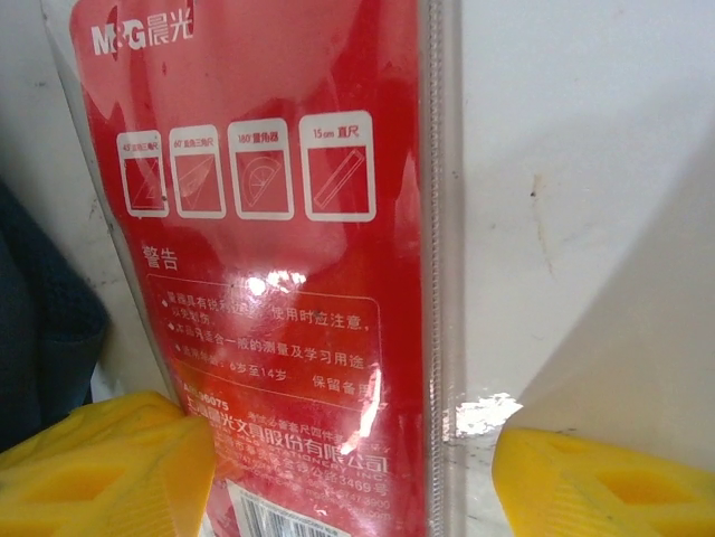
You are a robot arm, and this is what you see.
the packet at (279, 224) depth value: 0.085 meters
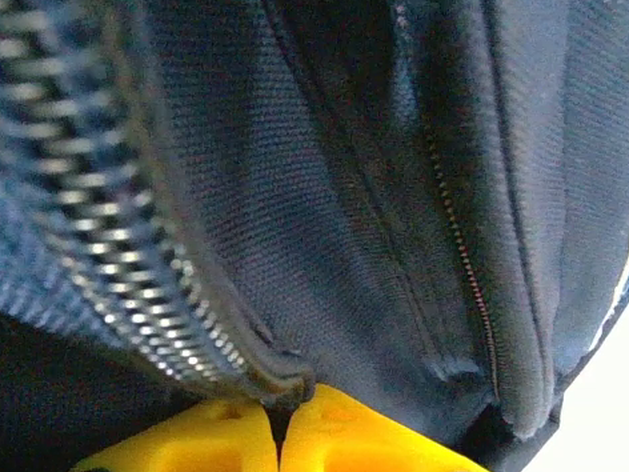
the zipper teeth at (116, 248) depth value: 0.050 meters
